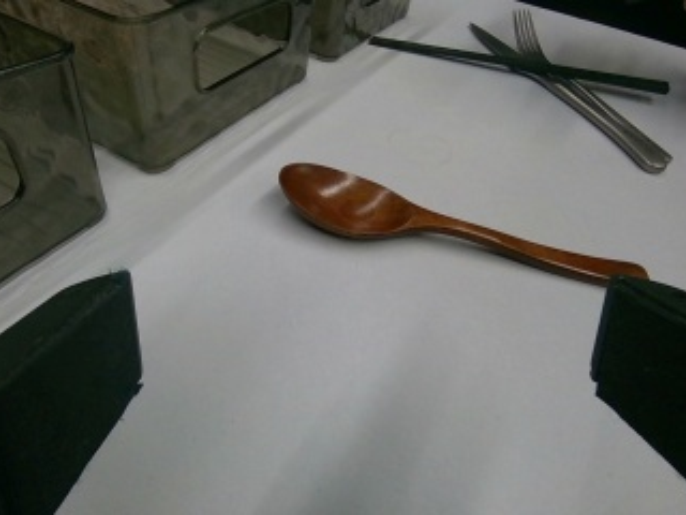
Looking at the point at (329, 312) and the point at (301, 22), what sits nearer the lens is the point at (329, 312).
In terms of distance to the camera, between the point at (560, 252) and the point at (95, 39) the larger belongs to the point at (560, 252).
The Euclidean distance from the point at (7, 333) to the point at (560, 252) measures 23 cm.
